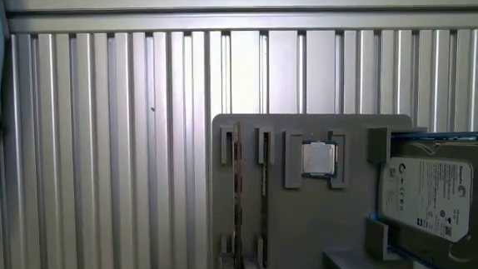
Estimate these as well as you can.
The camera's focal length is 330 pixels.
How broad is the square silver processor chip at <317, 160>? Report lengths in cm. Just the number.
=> 3.3
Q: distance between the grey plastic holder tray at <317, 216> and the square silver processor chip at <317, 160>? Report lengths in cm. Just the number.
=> 5.9
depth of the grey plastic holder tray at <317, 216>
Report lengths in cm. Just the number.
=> 34.2
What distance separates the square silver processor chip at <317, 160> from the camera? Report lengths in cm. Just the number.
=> 33.0
